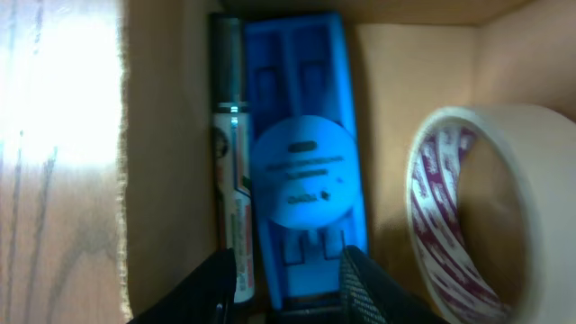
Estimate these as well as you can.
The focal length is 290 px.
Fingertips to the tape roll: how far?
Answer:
It measures 8.5 centimeters.
